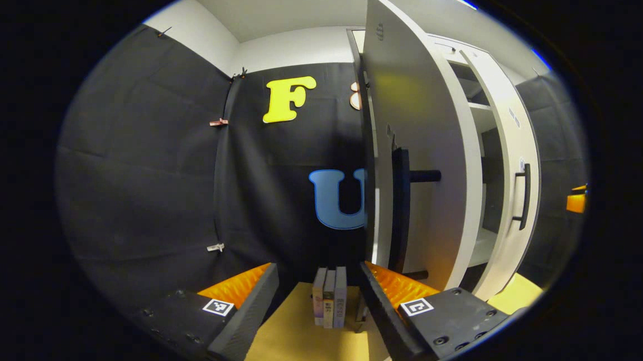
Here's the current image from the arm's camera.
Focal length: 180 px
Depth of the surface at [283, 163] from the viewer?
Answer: 83.4 centimeters.
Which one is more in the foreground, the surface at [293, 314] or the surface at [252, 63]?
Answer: The surface at [293, 314].
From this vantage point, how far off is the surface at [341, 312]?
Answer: 42.6 centimeters.
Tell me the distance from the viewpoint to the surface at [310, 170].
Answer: 82.8 centimeters.
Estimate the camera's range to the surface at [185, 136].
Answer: 57.9 centimeters.
